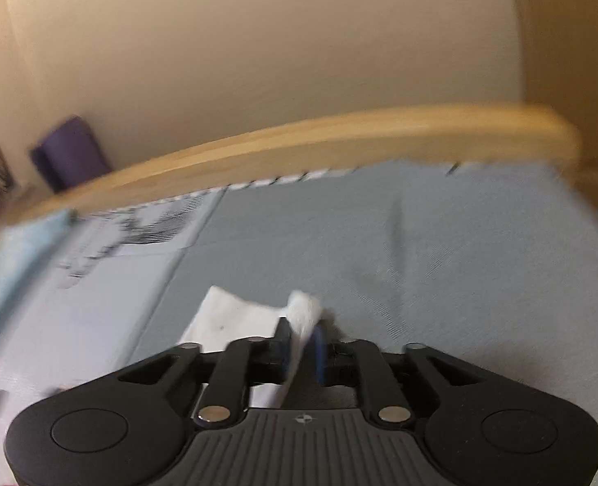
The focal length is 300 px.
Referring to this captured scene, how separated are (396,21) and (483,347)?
659 mm

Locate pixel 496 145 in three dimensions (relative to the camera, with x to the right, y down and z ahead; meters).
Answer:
(0.191, -0.097, 0.241)

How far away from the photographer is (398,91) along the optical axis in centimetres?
61.5

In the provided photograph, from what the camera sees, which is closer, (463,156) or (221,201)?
(463,156)

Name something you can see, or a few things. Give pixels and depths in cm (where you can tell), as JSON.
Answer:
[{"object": "wooden bed rail", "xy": [308, 139], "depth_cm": 30.5}, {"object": "white garment", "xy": [304, 310]}]

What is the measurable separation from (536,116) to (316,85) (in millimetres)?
530

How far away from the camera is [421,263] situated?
0.189m

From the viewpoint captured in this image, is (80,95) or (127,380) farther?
(80,95)

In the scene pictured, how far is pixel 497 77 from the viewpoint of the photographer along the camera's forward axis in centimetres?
51.2

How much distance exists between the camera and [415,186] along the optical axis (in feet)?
0.823

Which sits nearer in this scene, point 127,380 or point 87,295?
point 127,380

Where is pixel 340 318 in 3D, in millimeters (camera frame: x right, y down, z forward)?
(25, 45, 177)

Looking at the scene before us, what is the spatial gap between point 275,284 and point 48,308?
333 millimetres

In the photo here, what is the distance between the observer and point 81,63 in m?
0.667

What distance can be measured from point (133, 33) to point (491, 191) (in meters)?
0.910

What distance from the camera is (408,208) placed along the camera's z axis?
0.766ft

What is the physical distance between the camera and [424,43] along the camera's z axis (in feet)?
1.711

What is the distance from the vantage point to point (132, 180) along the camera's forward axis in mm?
412
